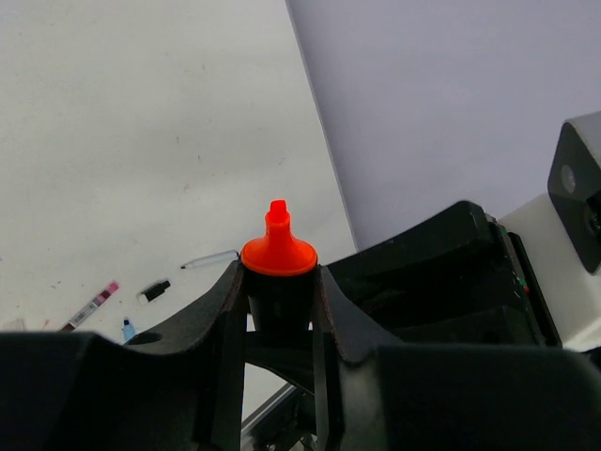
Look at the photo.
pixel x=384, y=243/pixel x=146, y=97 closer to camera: pixel x=384, y=243
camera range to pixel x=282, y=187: 24 inches
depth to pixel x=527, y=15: 19 inches
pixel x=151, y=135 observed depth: 18 inches
